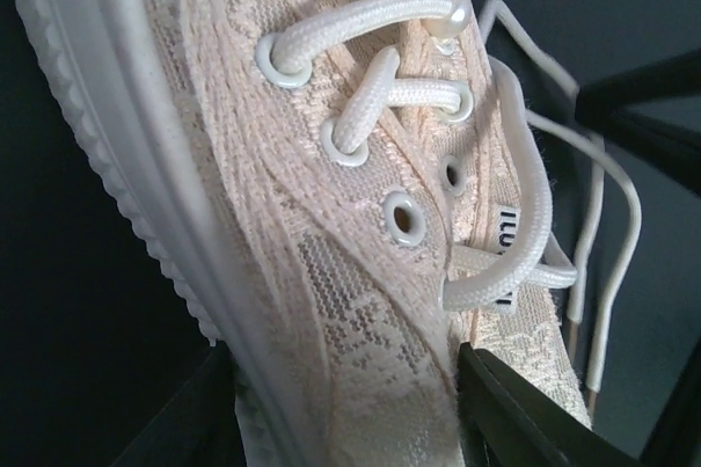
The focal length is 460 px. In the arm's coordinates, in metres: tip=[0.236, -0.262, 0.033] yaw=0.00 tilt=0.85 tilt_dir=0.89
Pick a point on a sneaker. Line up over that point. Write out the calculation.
Sneaker: at (289, 108)
Where the gripper would land: (343, 372)
Gap right in the image ≈ -0.024 m
Gap up in the image ≈ 0.047 m
Image right, in the arm's axes = (cos(yaw), sin(yaw)) = (cos(0.00), sin(0.00)) = (1.000, 0.000)
Image up, in the arm's axes = (-sin(yaw), cos(yaw)) = (0.000, 1.000)
Move = gap right * image right + gap up * image up = -0.024 * (1.000, 0.000) + 0.047 * (0.000, 1.000) = (-0.024, 0.047) m
New position = tip + move = (0.236, -0.262) + (-0.024, 0.047) = (0.212, -0.215) m
Distance to move = sqrt((-0.024)^2 + 0.047^2) = 0.053 m
Already lined up (within 0.02 m)? 0.053 >= 0.02, so no
